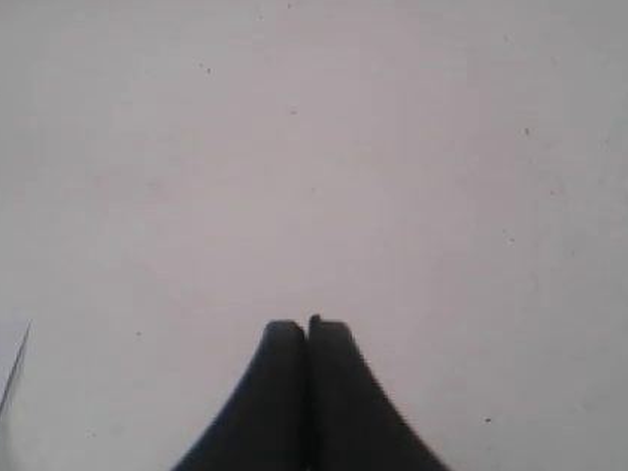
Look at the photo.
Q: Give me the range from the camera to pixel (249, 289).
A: 0.289 metres
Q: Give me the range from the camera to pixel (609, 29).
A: 0.405 metres
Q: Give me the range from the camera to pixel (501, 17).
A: 0.414 metres
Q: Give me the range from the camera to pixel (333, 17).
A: 0.416 metres
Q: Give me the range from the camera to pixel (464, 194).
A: 0.322 metres
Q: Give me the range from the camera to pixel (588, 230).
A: 0.308 metres
